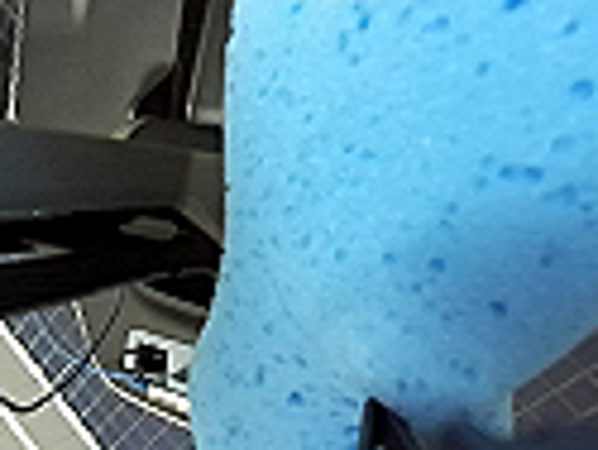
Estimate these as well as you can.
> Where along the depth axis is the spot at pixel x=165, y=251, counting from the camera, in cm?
About 24.4cm from the camera.
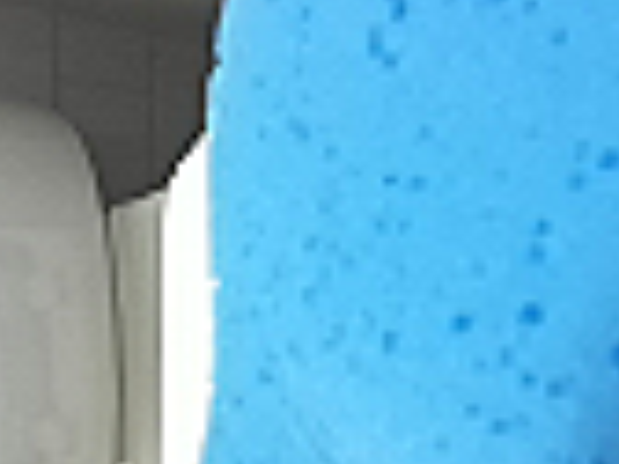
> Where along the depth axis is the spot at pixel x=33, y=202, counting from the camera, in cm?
About 40.6cm from the camera.
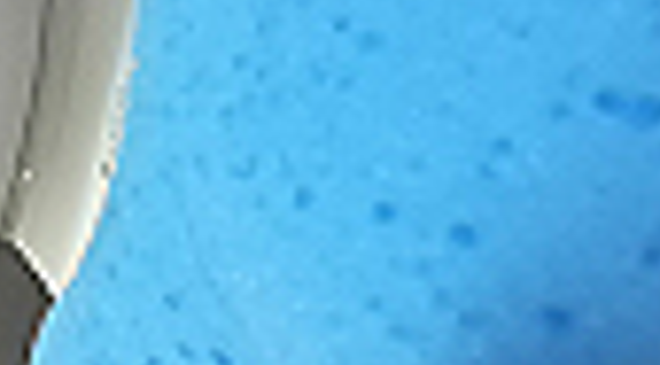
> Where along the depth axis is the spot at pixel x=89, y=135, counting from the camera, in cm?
About 34.0cm from the camera.
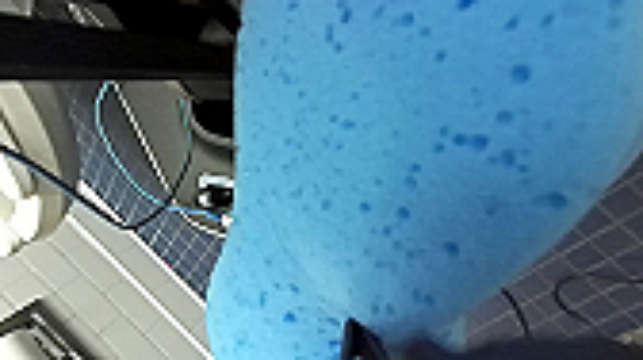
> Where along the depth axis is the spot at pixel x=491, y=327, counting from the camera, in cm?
About 69.5cm from the camera.
